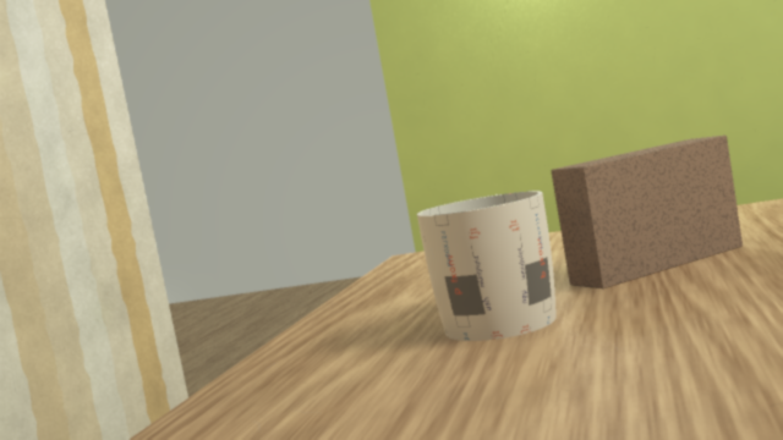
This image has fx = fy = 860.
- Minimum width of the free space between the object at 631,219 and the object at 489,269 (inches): 2 in
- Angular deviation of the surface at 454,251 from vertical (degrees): 1 deg
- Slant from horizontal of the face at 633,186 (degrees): 90 deg
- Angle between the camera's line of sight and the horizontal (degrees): 5 deg
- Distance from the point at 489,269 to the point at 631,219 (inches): 6 in
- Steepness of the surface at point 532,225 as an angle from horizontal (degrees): 89 deg
